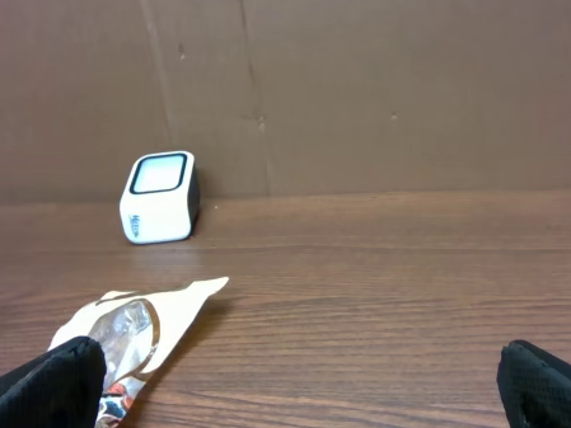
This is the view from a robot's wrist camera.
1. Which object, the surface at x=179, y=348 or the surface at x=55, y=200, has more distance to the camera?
the surface at x=55, y=200
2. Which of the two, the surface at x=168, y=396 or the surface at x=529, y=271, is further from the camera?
the surface at x=529, y=271
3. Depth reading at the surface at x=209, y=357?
36 centimeters
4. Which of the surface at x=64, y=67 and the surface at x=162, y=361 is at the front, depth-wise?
the surface at x=162, y=361
